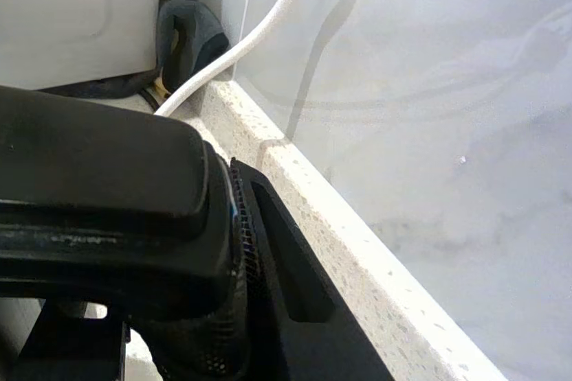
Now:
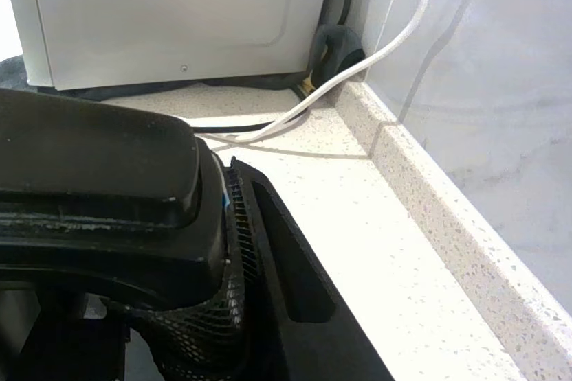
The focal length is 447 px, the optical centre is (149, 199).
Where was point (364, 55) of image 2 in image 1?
[227, 41]
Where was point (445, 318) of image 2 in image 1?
out of view
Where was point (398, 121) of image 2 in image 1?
[286, 138]
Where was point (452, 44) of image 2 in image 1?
[354, 22]
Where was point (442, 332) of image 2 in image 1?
out of view
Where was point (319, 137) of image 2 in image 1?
hidden
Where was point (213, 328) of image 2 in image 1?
on the gripper
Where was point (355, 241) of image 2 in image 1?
hidden
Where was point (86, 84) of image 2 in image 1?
out of view
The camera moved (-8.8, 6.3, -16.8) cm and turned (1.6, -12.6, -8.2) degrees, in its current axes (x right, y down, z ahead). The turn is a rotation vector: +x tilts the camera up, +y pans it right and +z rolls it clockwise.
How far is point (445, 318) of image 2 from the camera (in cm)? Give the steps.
Match in image 1: out of view, so can't triangulate
Estimated depth ≈ 33.4 cm
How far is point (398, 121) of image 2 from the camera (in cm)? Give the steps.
Match in image 1: (286, 138)
Lens distortion: small
Corrected for the turn = (286, 138) rotated by (-1.6, 12.6, 8.2) degrees = (410, 175)
Disparity in y = 175 − 121 = 54 px
Pixels from centre = 175 − 199 = -24 px
Depth = (focal length × move down − pixels from centre × move ahead) / disparity = (447 × 6.3 − (-24) × (-16.8)) / 54 = (2816.1 − 403.2) / 54 = 2412.9 / 54 = 44.7 cm
